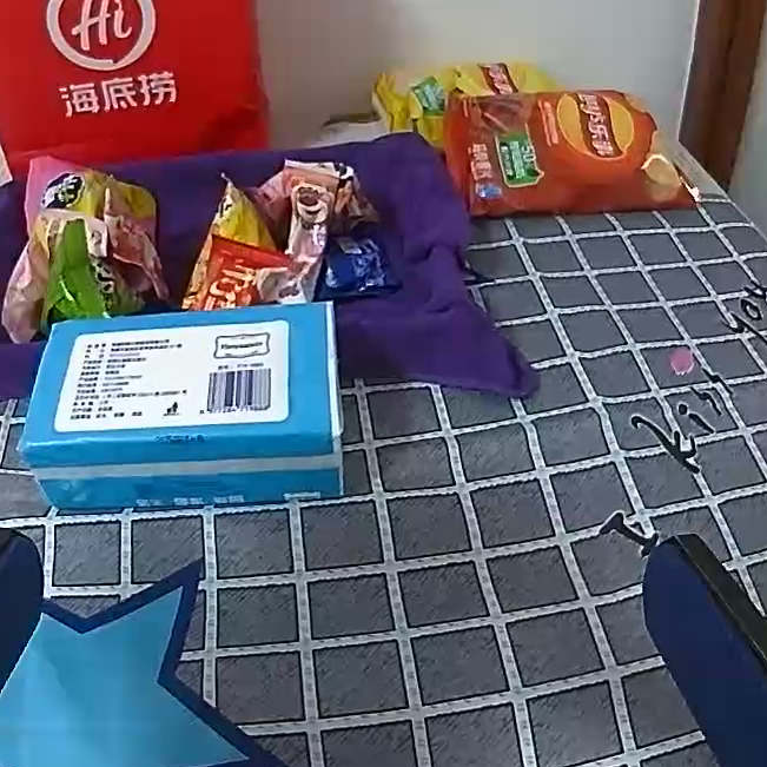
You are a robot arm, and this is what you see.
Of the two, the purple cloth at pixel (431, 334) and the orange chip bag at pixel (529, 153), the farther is the orange chip bag.
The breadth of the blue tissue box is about 10.0 cm.
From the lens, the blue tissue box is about 33.0 cm away.
